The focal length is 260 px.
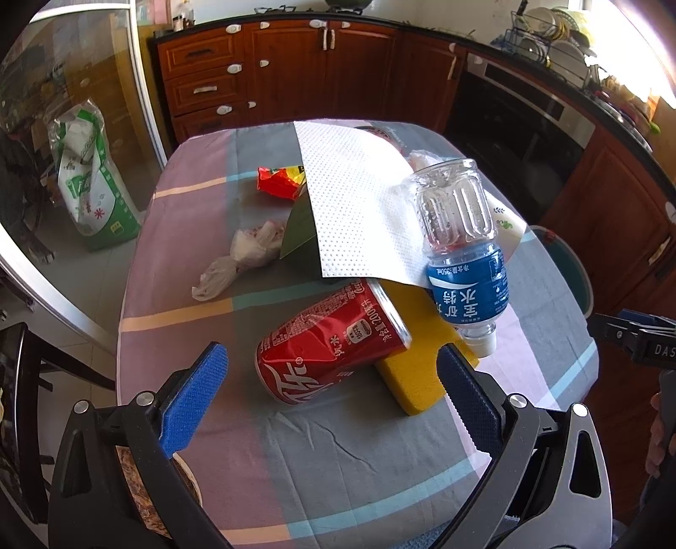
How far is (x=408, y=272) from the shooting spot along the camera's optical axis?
181 mm

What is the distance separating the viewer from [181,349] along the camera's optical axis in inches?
8.26

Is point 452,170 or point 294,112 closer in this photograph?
point 452,170

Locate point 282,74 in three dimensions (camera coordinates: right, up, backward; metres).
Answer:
(-0.240, 0.998, -1.006)

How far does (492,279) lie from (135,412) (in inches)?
8.43

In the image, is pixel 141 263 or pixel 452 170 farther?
pixel 141 263

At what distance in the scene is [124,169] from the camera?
77.6cm

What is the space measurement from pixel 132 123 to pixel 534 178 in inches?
56.92

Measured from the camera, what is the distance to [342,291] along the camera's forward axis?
0.17 m

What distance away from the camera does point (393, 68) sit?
1.07 m

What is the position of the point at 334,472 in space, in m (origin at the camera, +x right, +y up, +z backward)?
(0.004, -0.159, -0.164)

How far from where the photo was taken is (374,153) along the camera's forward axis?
19.8 centimetres

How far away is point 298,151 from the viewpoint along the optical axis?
1.324 ft

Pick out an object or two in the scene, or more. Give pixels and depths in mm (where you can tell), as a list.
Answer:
- white paper towel [359, 202]: 165 mm
- clear water bottle [460, 249]
- red cola can [330, 342]: 156 mm
- checked tablecloth [347, 460]: 170 mm
- yellow sponge [418, 372]: 184 mm
- chair [21, 400]

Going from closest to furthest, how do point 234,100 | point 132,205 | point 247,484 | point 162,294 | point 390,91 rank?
point 247,484 → point 162,294 → point 132,205 → point 234,100 → point 390,91

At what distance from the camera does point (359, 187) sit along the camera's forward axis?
0.17 m

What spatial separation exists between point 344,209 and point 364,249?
28 mm

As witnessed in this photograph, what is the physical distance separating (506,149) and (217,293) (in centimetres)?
95.3
